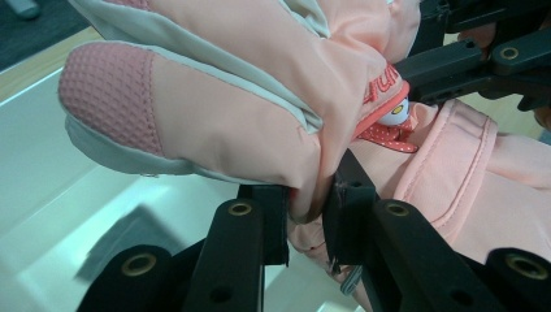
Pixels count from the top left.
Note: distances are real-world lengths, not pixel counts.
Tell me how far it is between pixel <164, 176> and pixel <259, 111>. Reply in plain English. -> It's about 29.8 centimeters.
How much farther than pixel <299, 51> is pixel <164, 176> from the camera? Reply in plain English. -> The gap is 26.8 centimeters.
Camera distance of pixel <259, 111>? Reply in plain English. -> 7.7 centimeters from the camera.
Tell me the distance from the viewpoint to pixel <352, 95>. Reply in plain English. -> 7.9 centimeters, roughly.
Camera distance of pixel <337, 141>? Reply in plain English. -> Roughly 8.3 centimeters.
